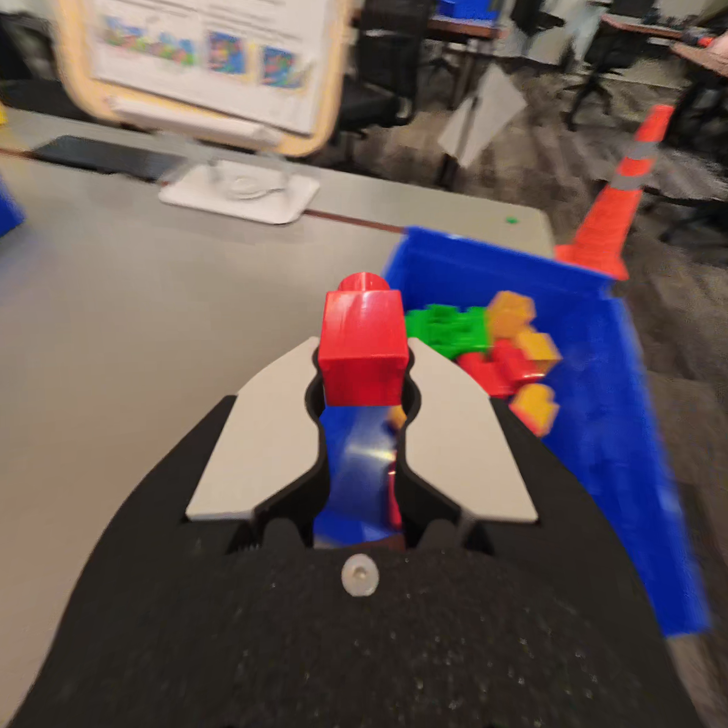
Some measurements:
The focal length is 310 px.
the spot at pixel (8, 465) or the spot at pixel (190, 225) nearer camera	The spot at pixel (8, 465).
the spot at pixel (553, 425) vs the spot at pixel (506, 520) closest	The spot at pixel (506, 520).
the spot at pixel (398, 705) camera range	3.7 centimetres.
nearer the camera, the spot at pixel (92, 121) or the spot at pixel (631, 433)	The spot at pixel (631, 433).
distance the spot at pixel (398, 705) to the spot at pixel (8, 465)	36.6 centimetres.
